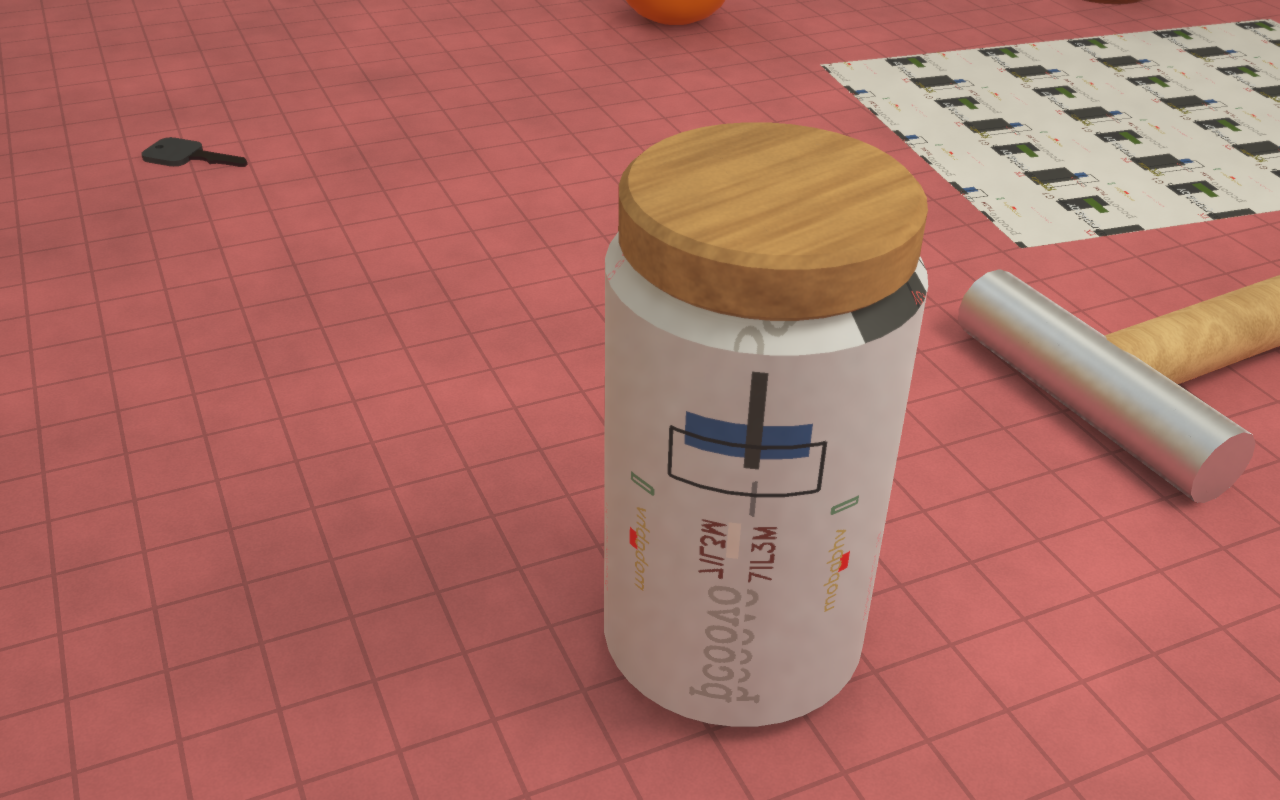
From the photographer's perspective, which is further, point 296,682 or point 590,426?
point 590,426

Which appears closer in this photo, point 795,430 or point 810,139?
point 795,430

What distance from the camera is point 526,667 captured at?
0.339 m

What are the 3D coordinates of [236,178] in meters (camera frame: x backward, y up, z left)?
(-0.567, 0.100, 0.182)

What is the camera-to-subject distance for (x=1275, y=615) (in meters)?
0.360

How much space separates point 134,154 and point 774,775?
435 mm

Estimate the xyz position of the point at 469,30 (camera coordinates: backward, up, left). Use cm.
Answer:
(-72.2, 21.2, 9.8)

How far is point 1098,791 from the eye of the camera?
1.018ft

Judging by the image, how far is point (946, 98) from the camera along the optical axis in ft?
2.149

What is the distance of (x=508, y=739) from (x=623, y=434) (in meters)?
0.091

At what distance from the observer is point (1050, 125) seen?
63.0 cm

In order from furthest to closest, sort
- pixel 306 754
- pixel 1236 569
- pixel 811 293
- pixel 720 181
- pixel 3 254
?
pixel 3 254 → pixel 1236 569 → pixel 306 754 → pixel 720 181 → pixel 811 293

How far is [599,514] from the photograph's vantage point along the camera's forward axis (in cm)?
38.9

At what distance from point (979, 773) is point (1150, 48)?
1.779 ft

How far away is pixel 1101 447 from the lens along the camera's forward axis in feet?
1.381

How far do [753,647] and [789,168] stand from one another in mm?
113

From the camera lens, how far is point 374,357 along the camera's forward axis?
45.5cm
